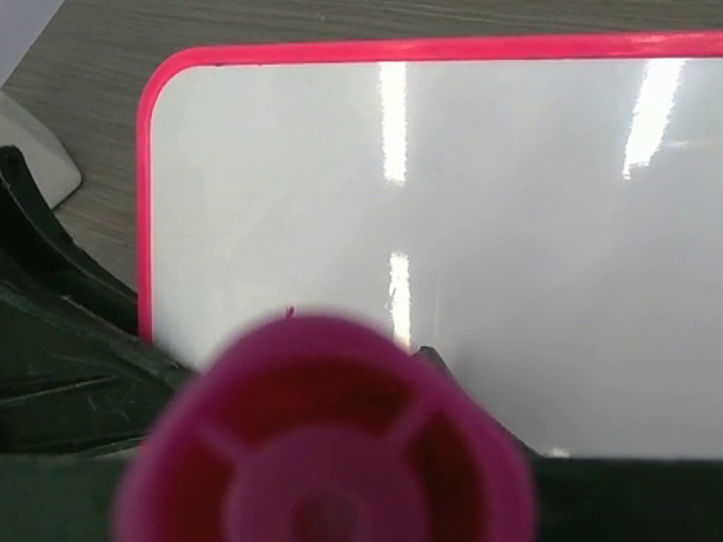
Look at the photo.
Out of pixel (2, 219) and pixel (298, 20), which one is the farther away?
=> Pixel (298, 20).
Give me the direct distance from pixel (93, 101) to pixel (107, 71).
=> 28 mm.
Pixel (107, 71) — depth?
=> 519 mm.
